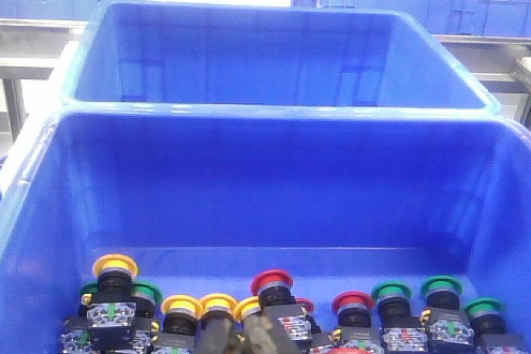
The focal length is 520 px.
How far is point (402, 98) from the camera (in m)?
0.720
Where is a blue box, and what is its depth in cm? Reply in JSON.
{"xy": [153, 53], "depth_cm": 75.5}
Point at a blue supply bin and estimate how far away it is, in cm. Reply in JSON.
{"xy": [216, 195], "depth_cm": 52.4}
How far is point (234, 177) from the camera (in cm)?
51.1
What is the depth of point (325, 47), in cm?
76.2
